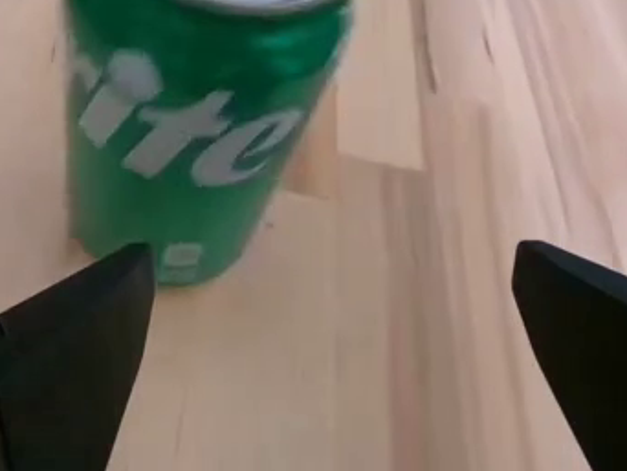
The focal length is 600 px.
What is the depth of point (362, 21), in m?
0.316
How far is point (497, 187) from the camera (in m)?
0.273
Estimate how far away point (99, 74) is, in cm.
12.1
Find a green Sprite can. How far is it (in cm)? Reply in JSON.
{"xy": [208, 68], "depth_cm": 11.4}
